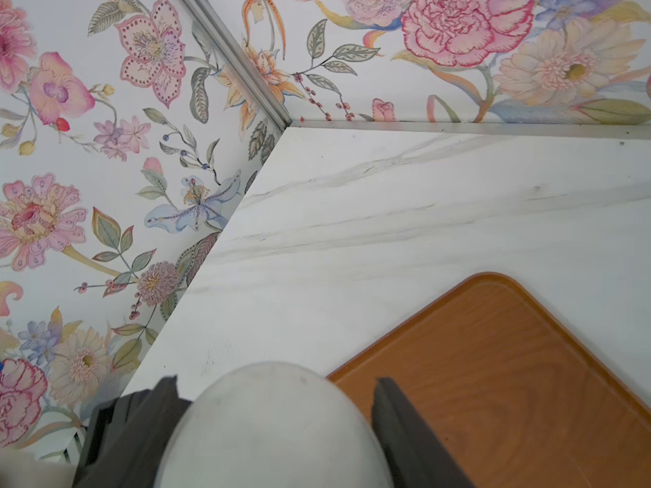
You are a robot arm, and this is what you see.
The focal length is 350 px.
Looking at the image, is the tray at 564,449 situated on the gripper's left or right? Right.
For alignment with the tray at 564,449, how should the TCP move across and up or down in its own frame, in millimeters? Right by 243 mm and down by 214 mm.
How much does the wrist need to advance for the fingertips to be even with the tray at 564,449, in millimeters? 116 mm.
